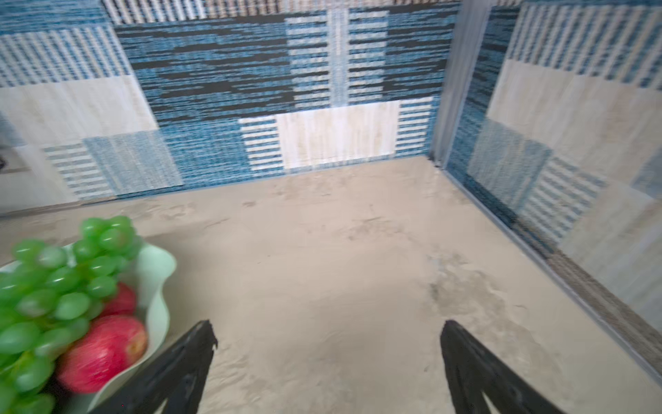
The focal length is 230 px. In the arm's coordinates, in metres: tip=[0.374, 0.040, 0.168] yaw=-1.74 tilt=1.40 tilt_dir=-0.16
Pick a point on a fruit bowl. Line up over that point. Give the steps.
Fruit bowl: pixel (155, 263)
Going straight down, the gripper lands: below the image
Error right in the image ≈ -0.187 m
Error up in the image ≈ 0.119 m
Image right, in the arm's axes = (cos(yaw), sin(yaw)) = (cos(-1.74), sin(-1.74)) = (-0.168, -0.986)
Image up, in the arm's axes = (-sin(yaw), cos(yaw)) = (0.986, -0.168)
Move = error right * image right + error up * image up = -0.187 * (-0.168, -0.986) + 0.119 * (0.986, -0.168) = (0.149, 0.164) m
Target = tip + move = (0.374, 0.040) + (0.149, 0.164) = (0.523, 0.204) m
Distance to move = sqrt(0.149^2 + 0.164^2) = 0.222 m
Lined up already (within 0.02 m)? 0.222 >= 0.02, so no
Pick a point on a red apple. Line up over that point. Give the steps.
Red apple: pixel (113, 345)
Going straight down, the gripper lands: below the image
Error right in the image ≈ -0.184 m
Error up in the image ≈ 0.047 m
Image right, in the arm's axes = (cos(yaw), sin(yaw)) = (cos(-1.74), sin(-1.74)) = (-0.168, -0.986)
Image up, in the arm's axes = (-sin(yaw), cos(yaw)) = (0.986, -0.168)
Move = error right * image right + error up * image up = -0.184 * (-0.168, -0.986) + 0.047 * (0.986, -0.168) = (0.077, 0.174) m
Target = tip + move = (0.374, 0.040) + (0.077, 0.174) = (0.451, 0.214) m
Distance to move = sqrt(0.077^2 + 0.174^2) = 0.190 m
Lined up already (within 0.02 m)? 0.190 >= 0.02, so no
